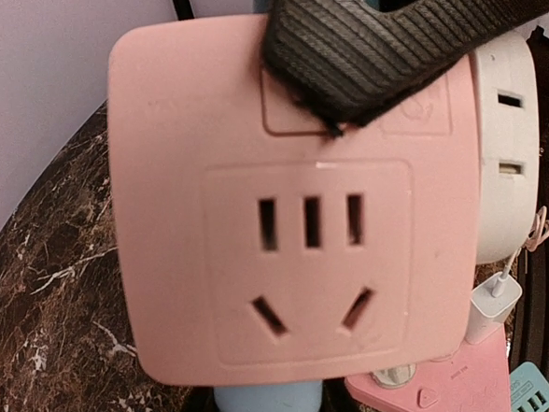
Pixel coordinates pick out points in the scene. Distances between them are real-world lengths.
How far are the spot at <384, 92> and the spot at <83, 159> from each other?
53.6 cm
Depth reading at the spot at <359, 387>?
19.8 cm
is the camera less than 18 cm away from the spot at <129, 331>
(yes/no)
no
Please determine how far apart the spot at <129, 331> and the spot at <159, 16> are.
70.0 cm
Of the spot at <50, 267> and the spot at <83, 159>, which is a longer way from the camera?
the spot at <83, 159>
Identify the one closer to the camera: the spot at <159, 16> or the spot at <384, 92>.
the spot at <384, 92>
